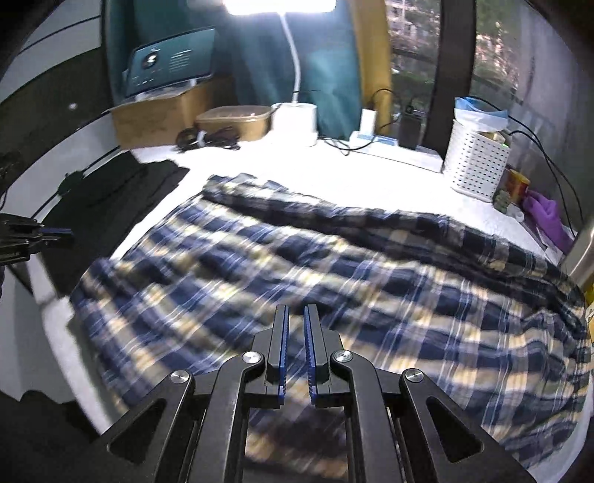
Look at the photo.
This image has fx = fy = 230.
How much farther than pixel (x=156, y=252) is pixel (x=250, y=213) from the camera?
3.8 cm
Pixel (x=414, y=75) from pixel (x=156, y=252), distance?
51.9 cm
the depth at pixel (x=151, y=269)?
16.7 cm
What is the distance between the camera and pixel (x=167, y=142)?
42.2 cm
